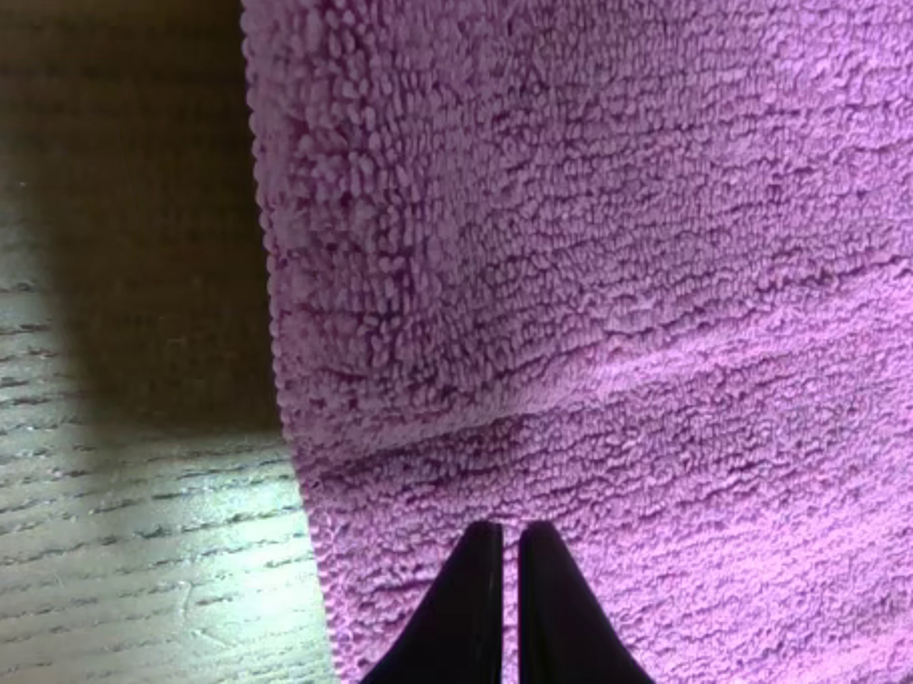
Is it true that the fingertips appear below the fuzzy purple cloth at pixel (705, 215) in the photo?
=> Yes.
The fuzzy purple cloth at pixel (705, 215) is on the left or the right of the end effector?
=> The answer is right.
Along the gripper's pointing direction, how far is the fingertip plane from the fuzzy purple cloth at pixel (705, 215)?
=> 30 millimeters along the approach axis.
